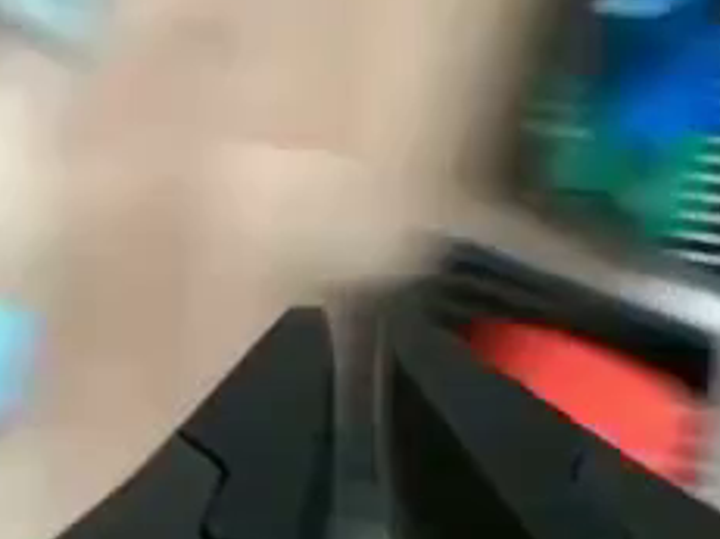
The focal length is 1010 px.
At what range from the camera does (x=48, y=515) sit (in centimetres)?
23.8

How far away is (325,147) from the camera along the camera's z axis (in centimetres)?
27.6

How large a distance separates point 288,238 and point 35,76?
7.9cm

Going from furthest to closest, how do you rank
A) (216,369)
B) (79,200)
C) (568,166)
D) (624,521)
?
(568,166)
(216,369)
(79,200)
(624,521)

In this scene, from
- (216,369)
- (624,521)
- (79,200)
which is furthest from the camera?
(216,369)

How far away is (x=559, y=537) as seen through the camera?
0.065m

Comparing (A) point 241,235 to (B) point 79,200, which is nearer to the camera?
(B) point 79,200

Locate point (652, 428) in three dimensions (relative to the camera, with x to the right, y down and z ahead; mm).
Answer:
(71, 38, 260)

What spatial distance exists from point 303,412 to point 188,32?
0.191 meters

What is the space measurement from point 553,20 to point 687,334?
0.106 m

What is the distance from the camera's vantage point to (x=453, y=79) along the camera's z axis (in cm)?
29.9

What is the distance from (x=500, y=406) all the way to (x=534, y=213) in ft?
0.785

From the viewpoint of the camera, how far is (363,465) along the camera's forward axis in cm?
27.2

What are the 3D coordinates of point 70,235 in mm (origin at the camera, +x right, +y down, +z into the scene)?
(-70, -8, 238)

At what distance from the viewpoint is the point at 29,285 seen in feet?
0.764

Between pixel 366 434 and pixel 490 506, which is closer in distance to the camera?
pixel 490 506

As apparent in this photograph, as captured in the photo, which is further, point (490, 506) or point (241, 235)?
point (241, 235)

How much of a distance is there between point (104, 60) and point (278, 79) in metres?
0.049

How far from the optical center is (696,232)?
33.2cm

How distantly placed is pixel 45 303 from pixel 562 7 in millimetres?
187

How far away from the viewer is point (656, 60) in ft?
1.043

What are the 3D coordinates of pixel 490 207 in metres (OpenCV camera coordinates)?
(0.038, -0.019, 0.308)

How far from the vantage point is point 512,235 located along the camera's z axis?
31.2 cm
